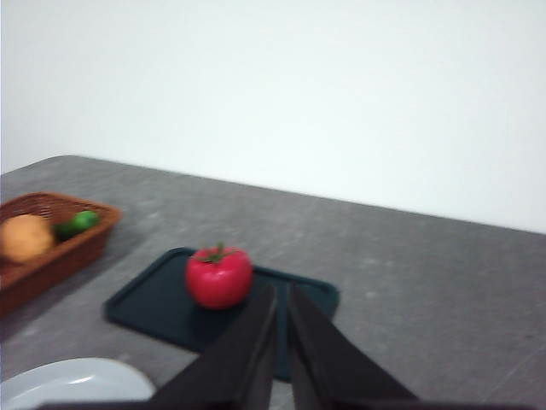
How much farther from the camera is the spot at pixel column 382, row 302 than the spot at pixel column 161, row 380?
4.3 in

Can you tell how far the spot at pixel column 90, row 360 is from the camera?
15.3 in

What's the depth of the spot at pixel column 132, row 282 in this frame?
20.5 in

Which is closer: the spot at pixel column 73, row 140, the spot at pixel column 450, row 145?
The spot at pixel column 450, row 145

